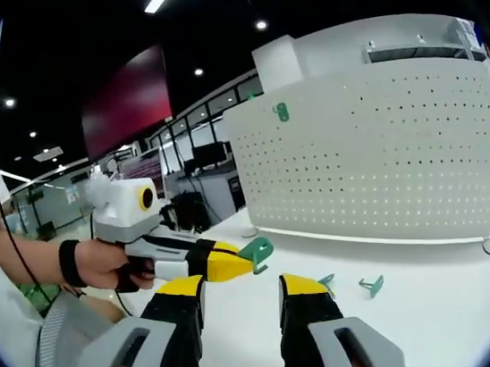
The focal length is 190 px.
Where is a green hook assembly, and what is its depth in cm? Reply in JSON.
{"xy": [259, 249], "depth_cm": 18.4}
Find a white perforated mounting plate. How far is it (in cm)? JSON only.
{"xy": [386, 150], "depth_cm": 27.6}
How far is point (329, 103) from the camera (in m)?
0.32
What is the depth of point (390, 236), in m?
0.31
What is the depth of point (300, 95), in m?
0.35
